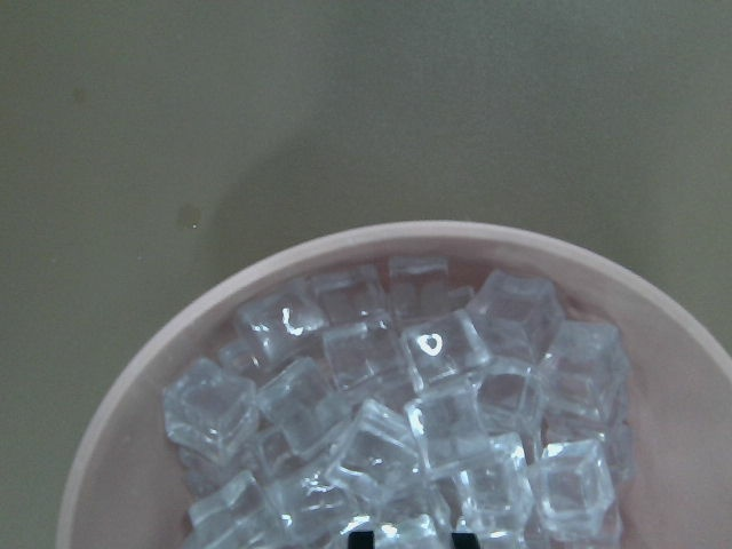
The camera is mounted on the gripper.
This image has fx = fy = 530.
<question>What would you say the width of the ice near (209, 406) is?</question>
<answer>31mm</answer>
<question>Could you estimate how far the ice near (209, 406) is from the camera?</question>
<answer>167mm</answer>
